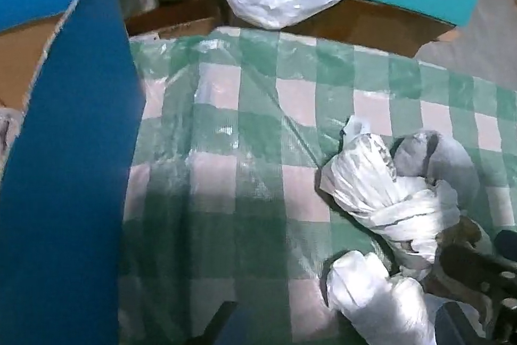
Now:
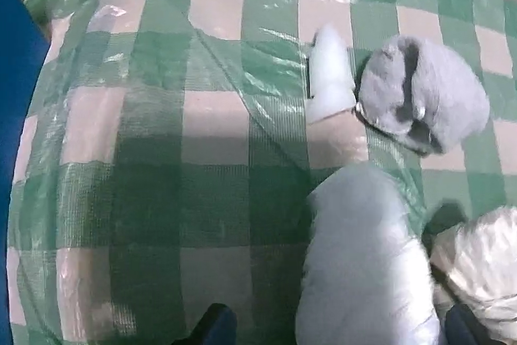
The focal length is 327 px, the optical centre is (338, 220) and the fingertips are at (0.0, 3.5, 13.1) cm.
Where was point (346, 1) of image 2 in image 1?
[386, 98]
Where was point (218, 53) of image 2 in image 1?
[302, 136]
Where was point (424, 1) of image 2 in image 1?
[439, 96]
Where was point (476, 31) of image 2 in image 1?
[475, 117]
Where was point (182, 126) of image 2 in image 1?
[283, 191]
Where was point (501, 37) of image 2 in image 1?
[493, 120]
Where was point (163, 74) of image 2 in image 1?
[264, 149]
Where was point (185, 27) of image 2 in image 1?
[275, 111]
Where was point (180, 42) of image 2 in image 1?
[273, 123]
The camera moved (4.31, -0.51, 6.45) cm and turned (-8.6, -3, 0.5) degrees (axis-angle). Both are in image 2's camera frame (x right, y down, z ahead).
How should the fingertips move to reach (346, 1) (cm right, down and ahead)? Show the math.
Match in image 1: (386, 98)
Lens distortion: noticeable, but triangulation still works here
Corrected for the turn = (386, 98) rotated by (8.6, 3, -0.5) degrees = (406, 36)
Disparity in x = 406 − 346 = 60 px
Pixels from centre = 406 − 338 = 68 px
Depth = (focal length × move right − pixels from centre × move ahead) ÷ disparity = (327 × 4.31 − 68 × 6.45) ÷ 60 = (1409.37 − 438.6) ÷ 60 = 970.77 ÷ 60 = 16.2 cm
Right of the camera ≈ 0.5 cm
Down from the camera ≈ -12.9 cm
From the fingertips = (right, down, depth) − fingertips = (0.5, -12.9, 16.2) − (0.0, 3.5, 13.1) = (0.5, -16.4, 3.1) cm
Between the fingers? no
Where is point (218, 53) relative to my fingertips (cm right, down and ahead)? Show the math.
Match in image 1: (302, 136)
Lens distortion: too large to triangulate
Estimated depth ≈ 13.3 cm
Right of the camera ≈ -5.7 cm
Down from the camera ≈ -7.9 cm
From the fingertips = (right, down, depth) − fingertips = (-5.7, -7.9, 13.3) − (0.0, 3.5, 13.1) = (-5.7, -11.4, 0.2) cm
Between the fingers? no
